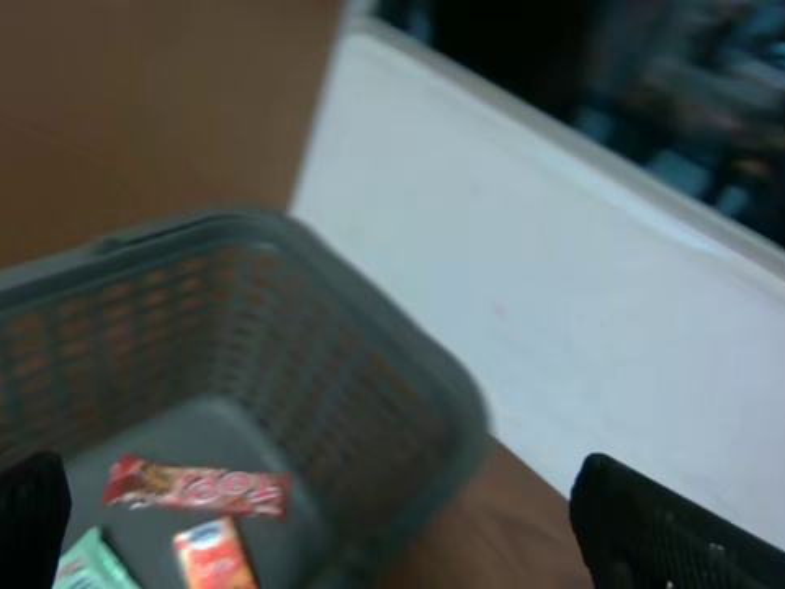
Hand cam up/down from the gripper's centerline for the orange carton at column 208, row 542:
down
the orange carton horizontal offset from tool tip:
left by 9.8 cm
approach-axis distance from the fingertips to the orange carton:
26.0 cm
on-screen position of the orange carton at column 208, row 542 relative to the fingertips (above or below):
below
